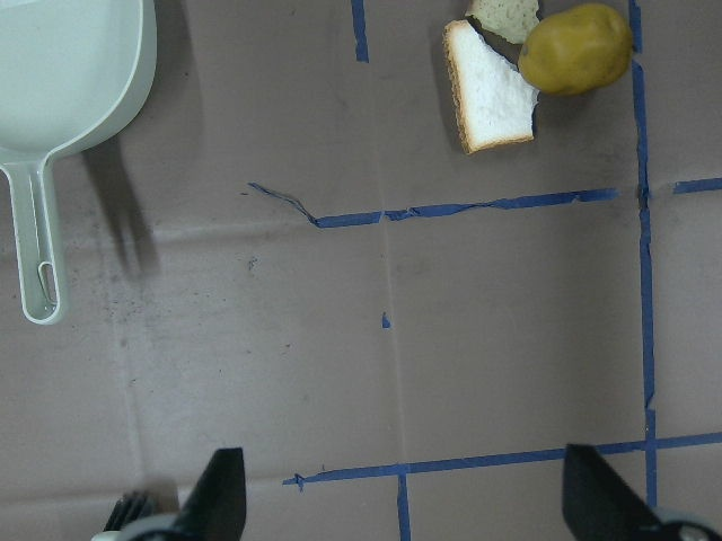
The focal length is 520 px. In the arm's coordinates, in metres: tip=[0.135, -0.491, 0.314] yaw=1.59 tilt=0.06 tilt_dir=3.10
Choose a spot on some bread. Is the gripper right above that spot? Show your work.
Bread: at (494, 102)
Spot straight below the gripper: (376, 316)
Gap right in the picture ≈ 0.104 m
Gap up in the picture ≈ 0.183 m
Picture right, in the arm's axes = (cos(yaw), sin(yaw)) = (cos(1.59), sin(1.59)) = (-0.019, 1.000)
Picture up, in the arm's axes = (-sin(yaw), cos(yaw)) = (-1.000, -0.019)
Move = gap right · picture right + gap up · picture up = 0.104 · (-0.019, 1.000) + 0.183 · (-1.000, -0.019) = (-0.185, 0.101) m
Goal = tip + move = (0.135, -0.491) + (-0.185, 0.101) = (-0.050, -0.390) m
Distance to move = √((-0.185)² + 0.101²) = 0.211 m
Lined up (within 0.02 m)? 0.211 ≥ 0.02, so no
